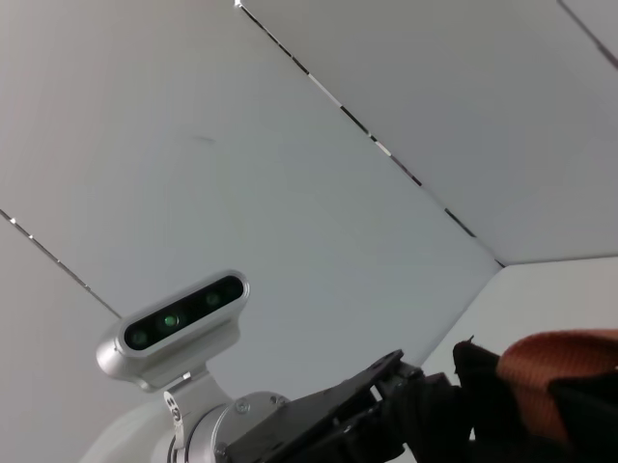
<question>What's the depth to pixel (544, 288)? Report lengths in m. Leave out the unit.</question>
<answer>0.705</answer>
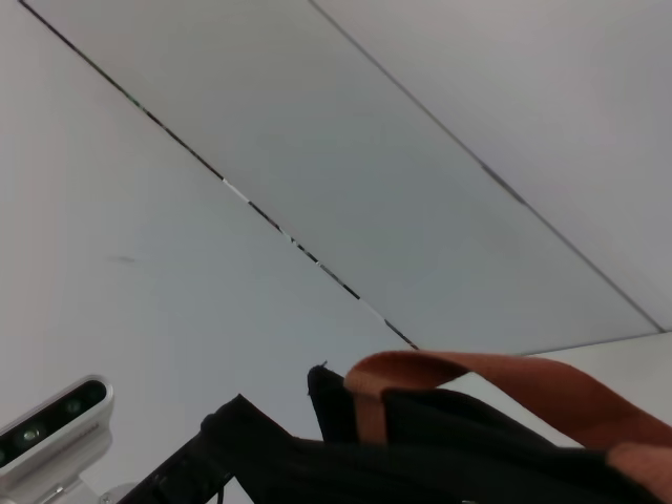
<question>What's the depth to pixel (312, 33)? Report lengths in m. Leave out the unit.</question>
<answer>0.548</answer>
